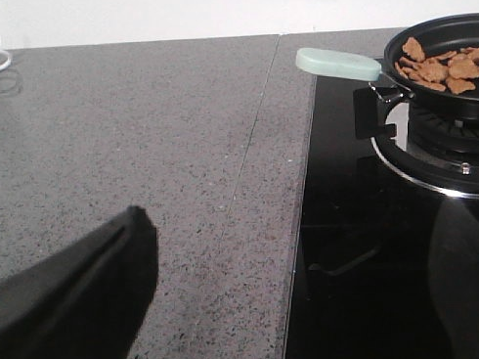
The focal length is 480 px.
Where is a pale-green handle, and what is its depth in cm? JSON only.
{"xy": [317, 62], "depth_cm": 33.1}
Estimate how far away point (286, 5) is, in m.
0.664
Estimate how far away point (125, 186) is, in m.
0.431
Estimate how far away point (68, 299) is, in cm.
7.5
